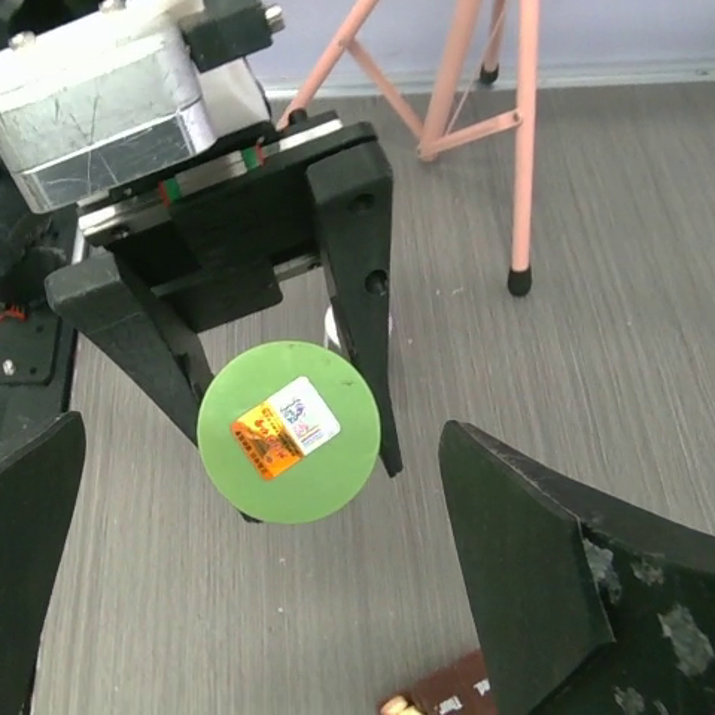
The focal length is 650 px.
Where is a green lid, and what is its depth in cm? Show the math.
Location: (289, 416)
Edges: (224, 367), (354, 497)
Apparent span = √((354 − 224)² + (497 − 367)²) = 184 px
Actual span ≈ 4.9 cm
Distance = focal length × actual span / apparent span = 650 × 4.9 / 184 = 17.3 cm
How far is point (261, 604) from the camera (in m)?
0.463
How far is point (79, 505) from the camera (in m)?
0.501
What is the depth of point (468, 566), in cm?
12.7
